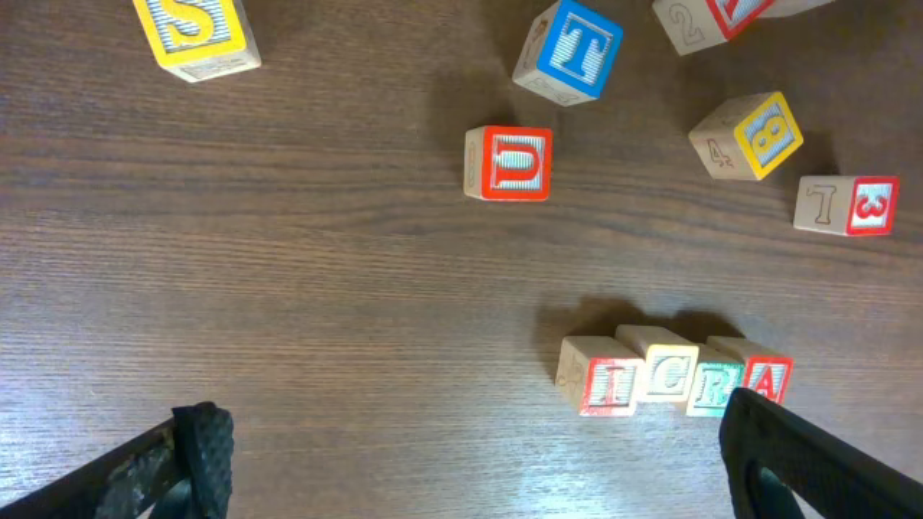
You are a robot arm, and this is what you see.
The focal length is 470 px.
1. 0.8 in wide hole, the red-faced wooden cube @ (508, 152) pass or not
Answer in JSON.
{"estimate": false}
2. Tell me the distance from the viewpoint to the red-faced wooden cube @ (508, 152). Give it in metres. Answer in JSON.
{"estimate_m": 0.192}
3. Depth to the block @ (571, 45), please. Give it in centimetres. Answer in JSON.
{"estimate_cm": 18.8}
